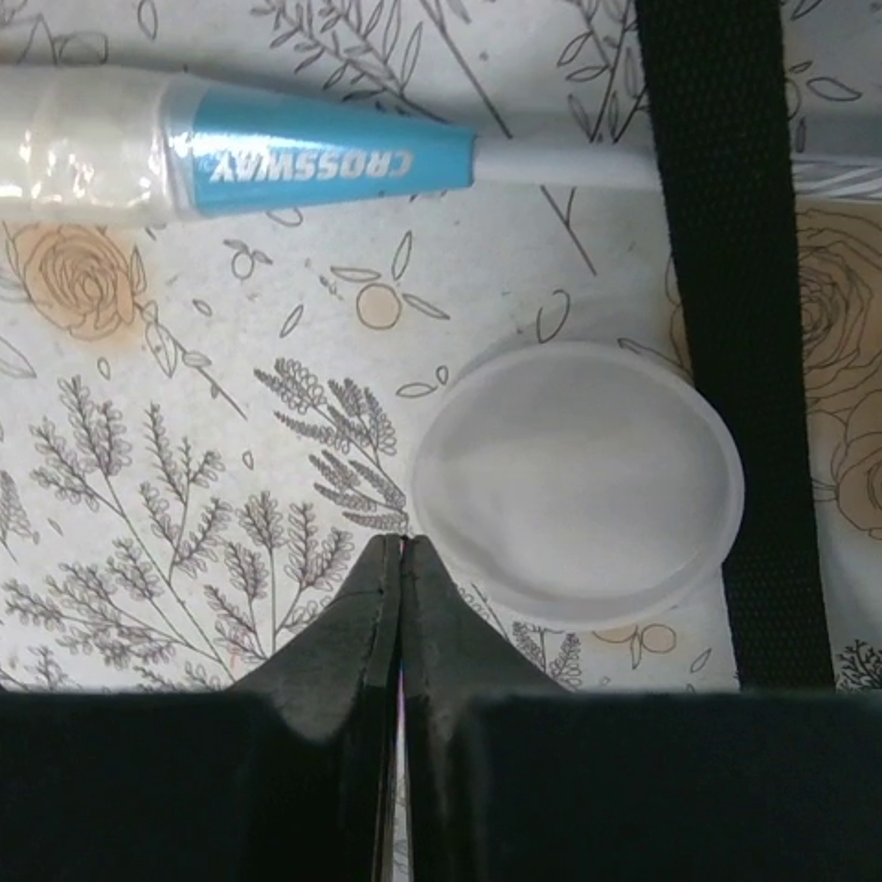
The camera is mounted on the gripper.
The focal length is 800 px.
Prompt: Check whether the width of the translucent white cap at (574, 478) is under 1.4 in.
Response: No

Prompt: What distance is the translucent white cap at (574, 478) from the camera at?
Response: 16.5 cm

